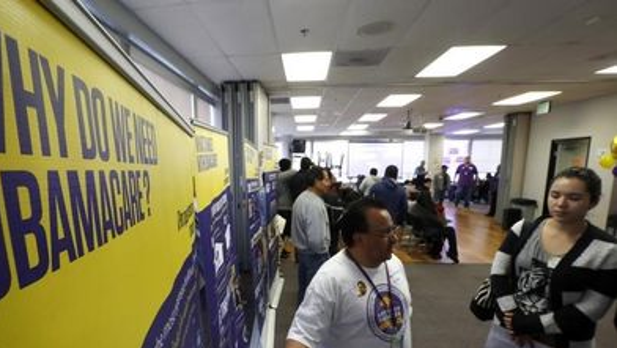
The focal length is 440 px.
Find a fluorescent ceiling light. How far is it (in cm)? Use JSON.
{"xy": [458, 60], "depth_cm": 424.0}
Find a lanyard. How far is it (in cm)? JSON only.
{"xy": [373, 285], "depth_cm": 164.3}
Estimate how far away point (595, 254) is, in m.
1.715
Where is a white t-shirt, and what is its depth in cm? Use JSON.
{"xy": [356, 328], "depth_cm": 161.9}
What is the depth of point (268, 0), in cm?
280.4
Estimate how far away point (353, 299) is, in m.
1.610
